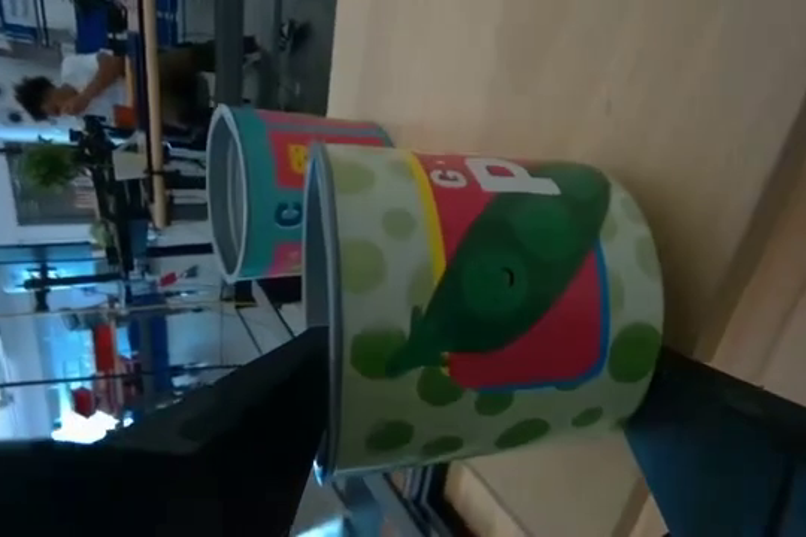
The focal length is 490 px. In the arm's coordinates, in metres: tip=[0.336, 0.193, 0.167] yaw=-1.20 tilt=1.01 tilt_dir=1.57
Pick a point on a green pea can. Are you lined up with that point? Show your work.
Green pea can: pixel (476, 312)
Going straight down, the gripper lands at: (800, 306)
Offset right in the picture ≈ 0.026 m, after correcting for the viewing angle (in raw pixels, the point is left of the landing spot)
Offset up in the picture ≈ 0.014 m
Picture right, in the arm's axes = (cos(yaw), sin(yaw)) = (cos(-1.20), sin(-1.20)) = (0.362, -0.932)
Picture up, in the arm's axes = (-sin(yaw), cos(yaw)) = (0.932, 0.362)
Move = offset right × picture right + offset up × picture up = 0.026 × (0.362, -0.932) + 0.014 × (0.932, 0.362) = (0.022, -0.019) m
New position = tip + move = (0.336, 0.193) + (0.022, -0.019) = (0.358, 0.174) m
Length of the move = √(0.022² + (-0.019)²) = 0.029 m
Lined up (within 0.02 m)? 0.029 ≥ 0.02, so no
